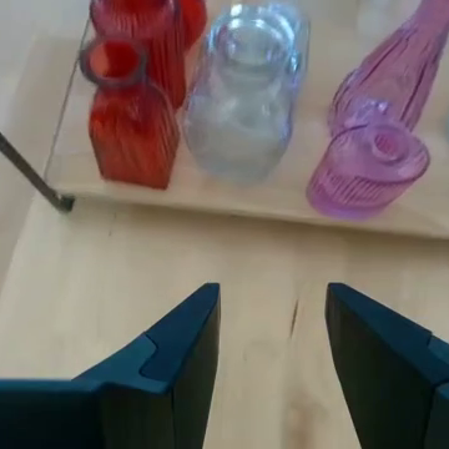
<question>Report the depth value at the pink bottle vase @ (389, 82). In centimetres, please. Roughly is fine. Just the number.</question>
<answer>28</answer>
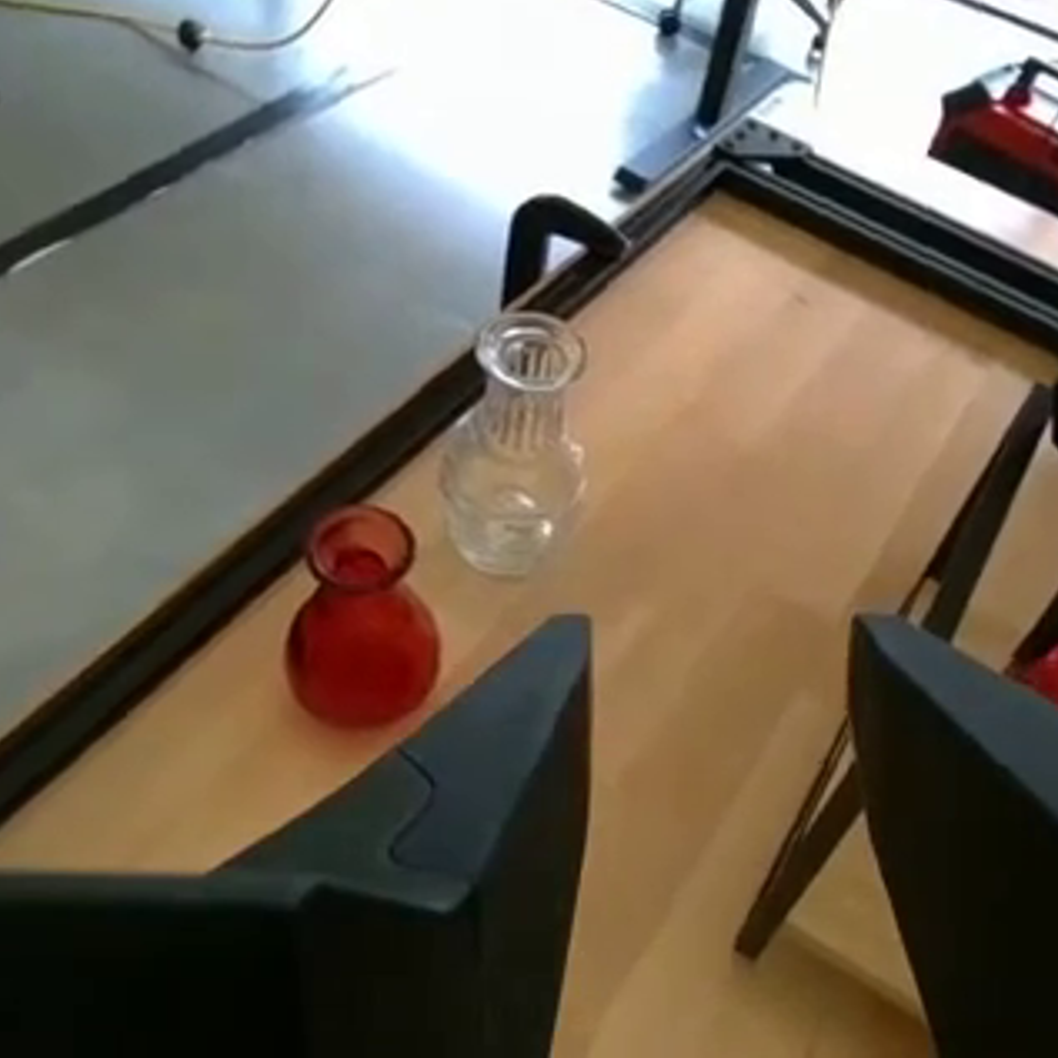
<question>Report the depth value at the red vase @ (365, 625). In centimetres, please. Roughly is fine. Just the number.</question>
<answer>45</answer>
